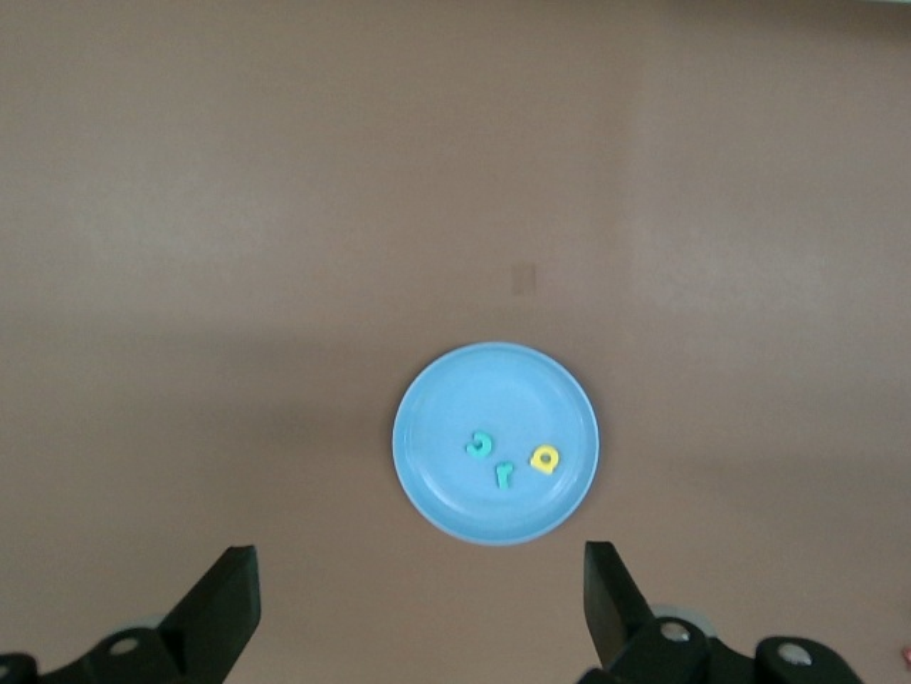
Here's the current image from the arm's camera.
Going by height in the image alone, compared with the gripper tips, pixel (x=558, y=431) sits higher.
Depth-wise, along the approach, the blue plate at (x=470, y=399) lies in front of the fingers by 38.3 cm.
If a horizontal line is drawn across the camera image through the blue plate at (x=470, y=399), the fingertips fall below it.
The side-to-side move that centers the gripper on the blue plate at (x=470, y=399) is 2.0 cm right.
